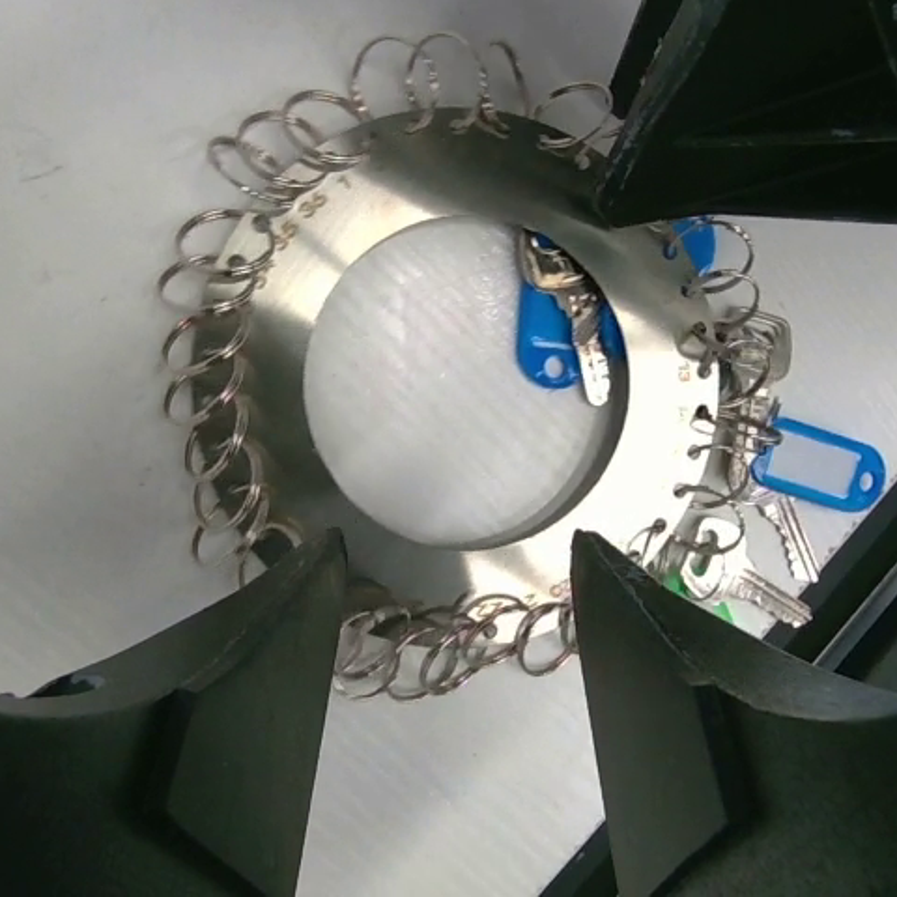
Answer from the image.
For my lab report, what is the width of the blue tag at (815, 460) in inches? Return JSON.
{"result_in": 1}
Say the depth of the blue-headed key at (550, 341). (Unit: inches) Return JSON.
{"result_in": 8}
